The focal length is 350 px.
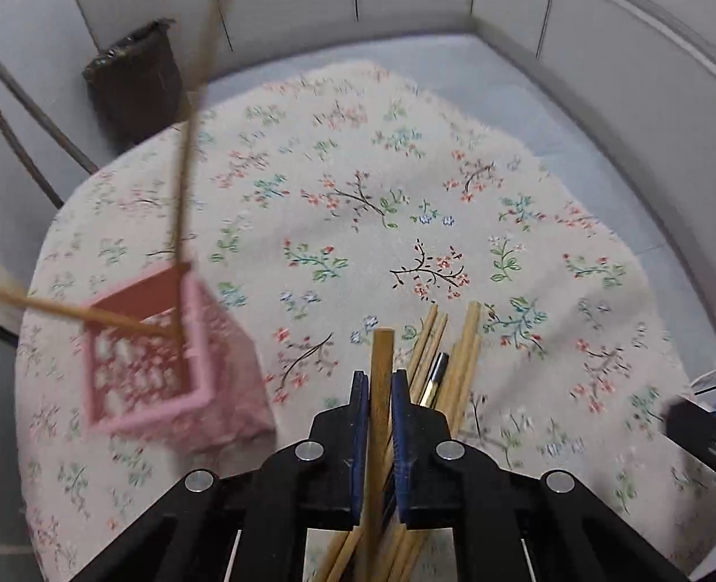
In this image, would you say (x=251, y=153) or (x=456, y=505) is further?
(x=251, y=153)

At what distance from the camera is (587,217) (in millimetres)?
264

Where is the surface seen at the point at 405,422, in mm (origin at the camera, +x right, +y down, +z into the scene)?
(12, 35, 90)

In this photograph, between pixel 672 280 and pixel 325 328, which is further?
pixel 672 280

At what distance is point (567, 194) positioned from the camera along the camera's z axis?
0.924ft

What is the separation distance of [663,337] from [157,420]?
34.8cm

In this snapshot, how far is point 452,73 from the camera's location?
853 mm

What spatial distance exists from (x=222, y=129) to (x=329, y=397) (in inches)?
12.27

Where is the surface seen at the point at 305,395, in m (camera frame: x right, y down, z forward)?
(-0.035, 0.069, 0.226)

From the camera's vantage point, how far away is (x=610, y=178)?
0.637 metres

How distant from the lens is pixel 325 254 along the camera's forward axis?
275mm

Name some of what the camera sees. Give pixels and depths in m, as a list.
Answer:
- flowered tablecloth [382, 208]: 0.288 m
- pink perforated basket [153, 375]: 0.195 m
- dark waste bin [136, 82]: 0.651 m

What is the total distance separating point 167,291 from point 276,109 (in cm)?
27.6

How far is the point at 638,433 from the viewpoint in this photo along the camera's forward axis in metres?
0.181

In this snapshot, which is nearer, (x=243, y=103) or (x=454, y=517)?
(x=454, y=517)

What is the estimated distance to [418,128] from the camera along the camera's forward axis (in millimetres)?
323

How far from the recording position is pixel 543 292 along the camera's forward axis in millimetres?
233

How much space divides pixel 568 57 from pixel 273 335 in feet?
3.047
